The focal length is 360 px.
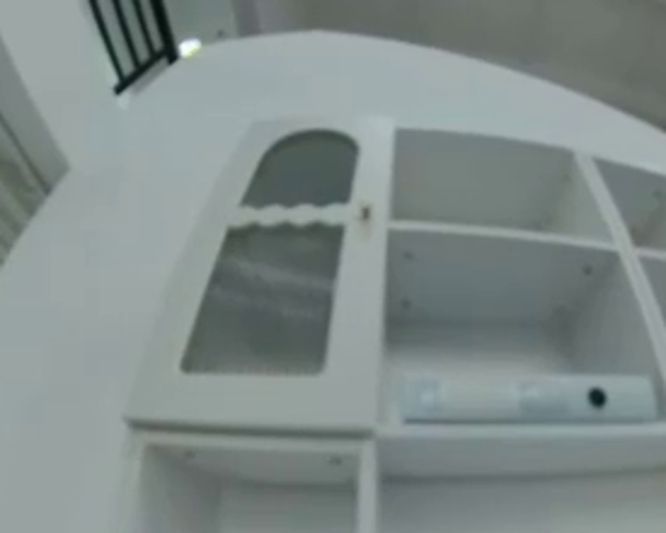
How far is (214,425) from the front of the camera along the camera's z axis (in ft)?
1.226

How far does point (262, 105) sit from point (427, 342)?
1.233 m

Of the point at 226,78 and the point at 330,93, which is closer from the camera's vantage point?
the point at 330,93

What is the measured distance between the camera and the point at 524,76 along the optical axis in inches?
65.72

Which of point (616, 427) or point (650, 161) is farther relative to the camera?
point (650, 161)

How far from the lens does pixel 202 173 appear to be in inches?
47.14

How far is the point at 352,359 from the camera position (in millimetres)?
396

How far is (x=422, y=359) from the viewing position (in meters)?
0.644

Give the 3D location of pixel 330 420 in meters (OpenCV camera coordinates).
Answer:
(-0.007, 0.154, 0.352)

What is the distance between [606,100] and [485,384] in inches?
214.88

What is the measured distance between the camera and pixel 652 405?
30.1 cm

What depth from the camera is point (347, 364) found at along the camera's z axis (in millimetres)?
393

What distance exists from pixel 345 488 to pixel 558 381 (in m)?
0.367

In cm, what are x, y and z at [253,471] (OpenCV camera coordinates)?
(-12.2, 26.9, 45.3)

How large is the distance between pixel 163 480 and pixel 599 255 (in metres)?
0.719

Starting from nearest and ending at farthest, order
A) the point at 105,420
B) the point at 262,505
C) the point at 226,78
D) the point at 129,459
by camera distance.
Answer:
1. the point at 129,459
2. the point at 262,505
3. the point at 105,420
4. the point at 226,78

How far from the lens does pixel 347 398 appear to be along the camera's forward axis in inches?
14.40

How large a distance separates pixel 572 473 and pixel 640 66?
543.3 cm

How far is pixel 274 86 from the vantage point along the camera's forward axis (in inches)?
64.86

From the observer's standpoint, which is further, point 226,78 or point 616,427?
point 226,78

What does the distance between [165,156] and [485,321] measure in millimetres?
1208

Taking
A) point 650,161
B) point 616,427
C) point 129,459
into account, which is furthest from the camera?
point 650,161

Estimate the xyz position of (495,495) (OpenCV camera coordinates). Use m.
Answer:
(0.245, 0.354, 0.450)
